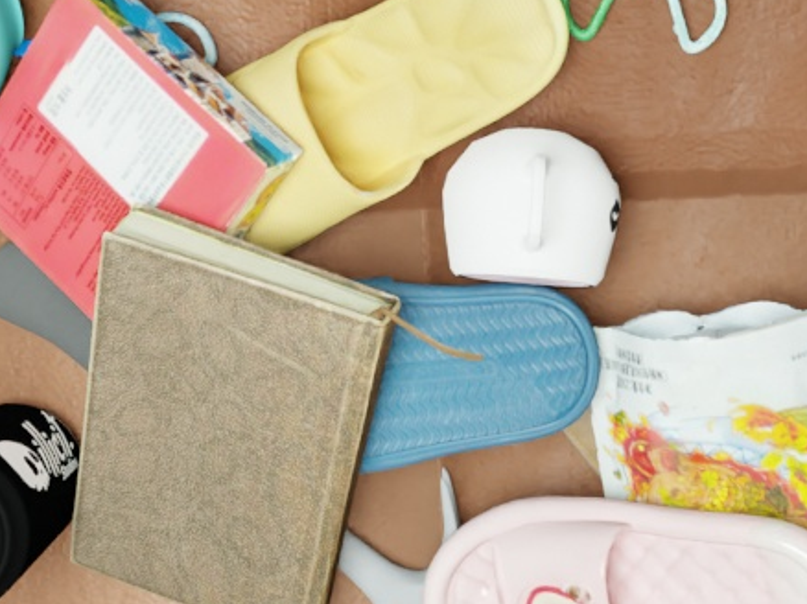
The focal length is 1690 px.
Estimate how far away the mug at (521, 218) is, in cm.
85.0
